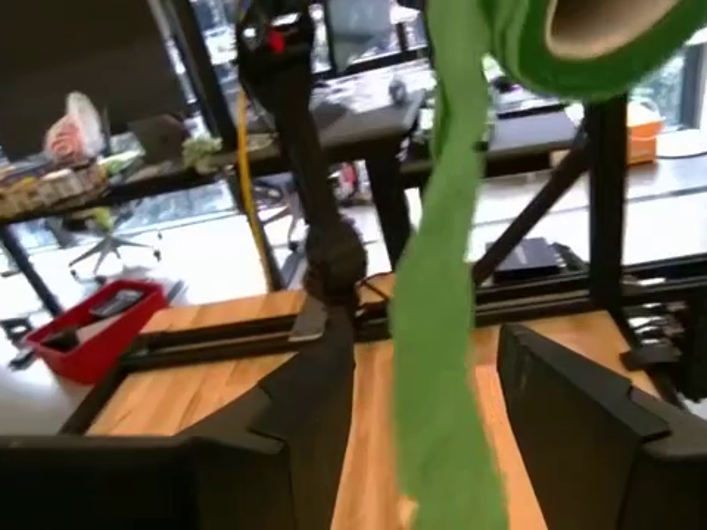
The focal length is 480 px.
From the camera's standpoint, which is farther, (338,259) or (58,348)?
(58,348)

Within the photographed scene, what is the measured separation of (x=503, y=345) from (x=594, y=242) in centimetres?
56.2

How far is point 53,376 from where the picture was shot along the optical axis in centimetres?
243.1

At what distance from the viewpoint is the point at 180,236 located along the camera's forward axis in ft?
12.478

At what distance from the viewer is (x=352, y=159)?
1.007 meters

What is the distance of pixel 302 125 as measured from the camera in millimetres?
561

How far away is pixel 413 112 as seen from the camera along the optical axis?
105.6 centimetres

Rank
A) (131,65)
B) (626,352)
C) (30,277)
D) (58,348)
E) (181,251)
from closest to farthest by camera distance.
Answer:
1. (626,352)
2. (58,348)
3. (30,277)
4. (131,65)
5. (181,251)

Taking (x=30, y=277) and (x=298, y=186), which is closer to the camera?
(x=298, y=186)

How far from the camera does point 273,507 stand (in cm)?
5.3

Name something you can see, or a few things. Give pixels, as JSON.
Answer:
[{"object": "strip", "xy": [436, 295]}]

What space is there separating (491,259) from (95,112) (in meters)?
3.490

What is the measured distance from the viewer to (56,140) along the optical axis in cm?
318.9

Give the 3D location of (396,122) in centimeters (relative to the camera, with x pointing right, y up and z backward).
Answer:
(9.2, 29.9, -100.0)

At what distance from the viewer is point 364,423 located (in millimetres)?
569

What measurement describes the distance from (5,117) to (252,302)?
3565 millimetres

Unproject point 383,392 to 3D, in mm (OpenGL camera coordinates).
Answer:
(39, -163, -606)

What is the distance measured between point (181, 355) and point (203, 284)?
2.352 metres
